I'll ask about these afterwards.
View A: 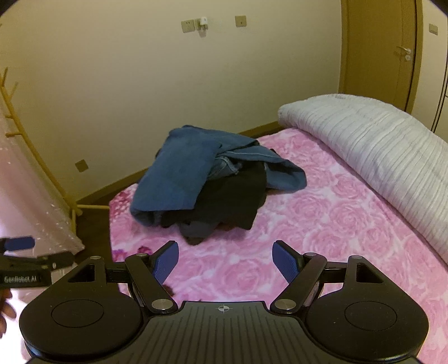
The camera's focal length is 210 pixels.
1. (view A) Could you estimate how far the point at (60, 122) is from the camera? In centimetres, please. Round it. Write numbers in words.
ninety-six centimetres
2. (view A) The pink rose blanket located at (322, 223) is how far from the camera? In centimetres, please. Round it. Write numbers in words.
fifty-two centimetres
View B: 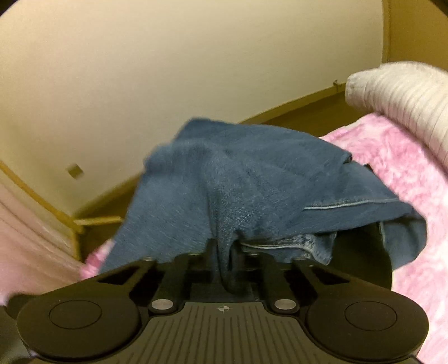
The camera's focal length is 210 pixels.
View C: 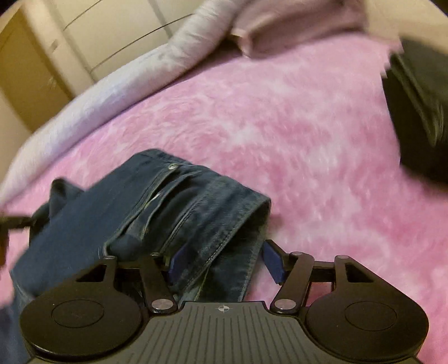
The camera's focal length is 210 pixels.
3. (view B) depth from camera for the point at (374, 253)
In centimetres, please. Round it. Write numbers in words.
eighteen centimetres
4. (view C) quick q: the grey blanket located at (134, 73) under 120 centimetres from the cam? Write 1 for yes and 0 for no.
1
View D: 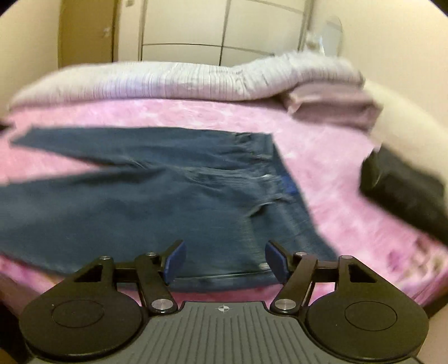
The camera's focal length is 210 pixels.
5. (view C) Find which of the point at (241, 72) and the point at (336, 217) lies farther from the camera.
the point at (241, 72)
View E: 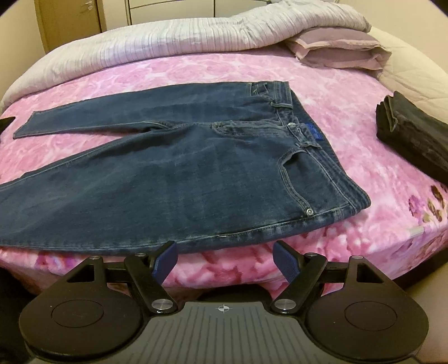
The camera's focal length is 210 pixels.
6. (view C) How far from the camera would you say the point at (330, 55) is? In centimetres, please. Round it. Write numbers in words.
thirty-nine centimetres
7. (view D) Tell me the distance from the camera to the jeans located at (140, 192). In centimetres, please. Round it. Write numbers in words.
thirty-two centimetres
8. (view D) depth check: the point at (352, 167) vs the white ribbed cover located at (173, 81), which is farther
the white ribbed cover located at (173, 81)
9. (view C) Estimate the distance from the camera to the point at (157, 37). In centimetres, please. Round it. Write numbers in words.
one hundred thirty centimetres
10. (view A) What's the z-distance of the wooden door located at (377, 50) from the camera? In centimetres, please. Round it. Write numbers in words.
one hundred nine centimetres
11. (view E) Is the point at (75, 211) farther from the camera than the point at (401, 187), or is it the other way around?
the point at (401, 187)
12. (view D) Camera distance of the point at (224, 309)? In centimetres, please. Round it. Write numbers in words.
six centimetres
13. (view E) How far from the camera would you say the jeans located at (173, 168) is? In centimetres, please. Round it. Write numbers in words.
thirty-one centimetres
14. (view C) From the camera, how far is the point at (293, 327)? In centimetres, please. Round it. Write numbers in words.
five centimetres
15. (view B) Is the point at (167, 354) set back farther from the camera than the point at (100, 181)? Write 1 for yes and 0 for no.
0
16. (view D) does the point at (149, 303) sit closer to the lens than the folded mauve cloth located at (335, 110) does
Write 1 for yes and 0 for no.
1
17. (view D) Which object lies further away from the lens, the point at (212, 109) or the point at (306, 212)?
the point at (212, 109)
